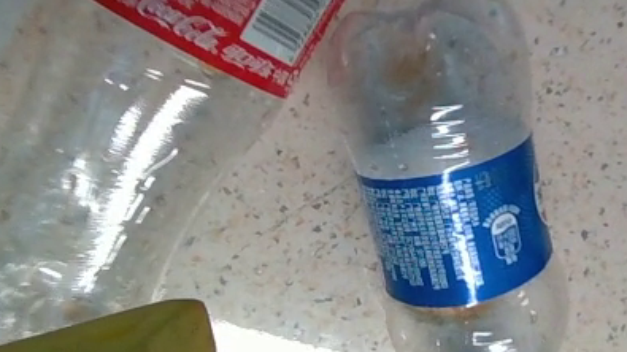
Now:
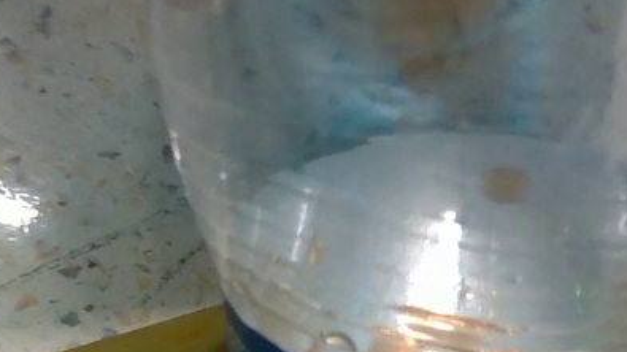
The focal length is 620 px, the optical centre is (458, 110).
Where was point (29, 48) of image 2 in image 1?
[301, 110]
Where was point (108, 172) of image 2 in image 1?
[331, 159]
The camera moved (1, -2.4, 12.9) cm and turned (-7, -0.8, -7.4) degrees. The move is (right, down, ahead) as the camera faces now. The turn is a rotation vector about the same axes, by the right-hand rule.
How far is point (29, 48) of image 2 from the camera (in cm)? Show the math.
Same point in image 1: (301, 110)
Lens distortion: too large to triangulate
Depth: about 8.4 cm
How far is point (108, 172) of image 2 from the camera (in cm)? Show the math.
Same point in image 1: (331, 159)
Lens distortion: small
Without the rotation = (331, 159) rotated by (7, 0.8, 7.4) degrees = (340, 67)
Disparity in x = 340 - 108 = 232 px
Pixels from centre = 340 - 458 = -118 px
Depth = (focal length * move right - pixels from centre * move ahead) / disparity = (620 * 1 - (-118) * 12.9) / 232 = (620 - (-1522.2)) / 232 = 2142.2 / 232 = 9.2 cm
